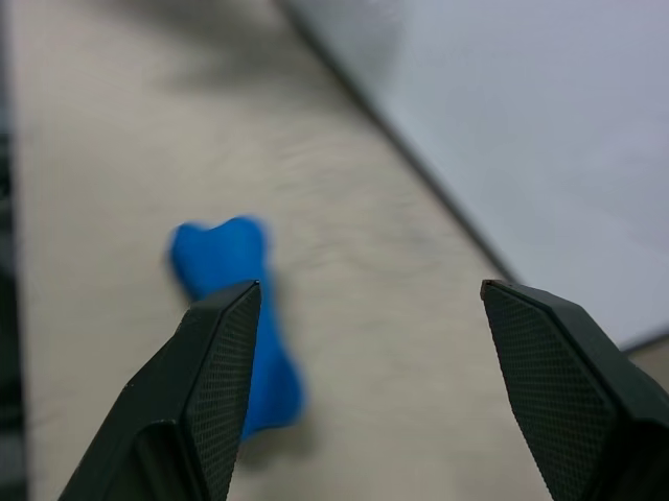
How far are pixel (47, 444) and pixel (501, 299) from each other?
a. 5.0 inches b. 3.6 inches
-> a
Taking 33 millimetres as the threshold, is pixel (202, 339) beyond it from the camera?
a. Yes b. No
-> a
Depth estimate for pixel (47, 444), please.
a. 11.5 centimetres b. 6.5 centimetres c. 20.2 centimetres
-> a
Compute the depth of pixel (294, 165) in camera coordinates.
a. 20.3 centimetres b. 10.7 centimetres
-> a
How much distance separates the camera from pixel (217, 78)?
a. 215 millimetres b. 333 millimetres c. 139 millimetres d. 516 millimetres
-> a
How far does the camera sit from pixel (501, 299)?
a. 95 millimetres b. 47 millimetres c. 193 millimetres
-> a
